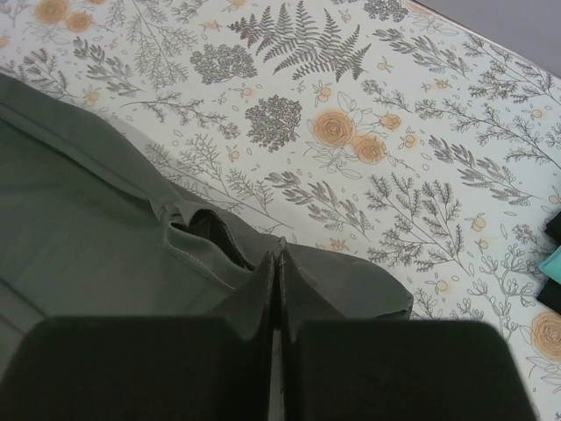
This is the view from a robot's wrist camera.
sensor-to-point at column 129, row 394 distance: 3.0 cm
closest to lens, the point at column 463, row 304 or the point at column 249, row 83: the point at column 463, row 304
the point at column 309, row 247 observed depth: 30.4 cm
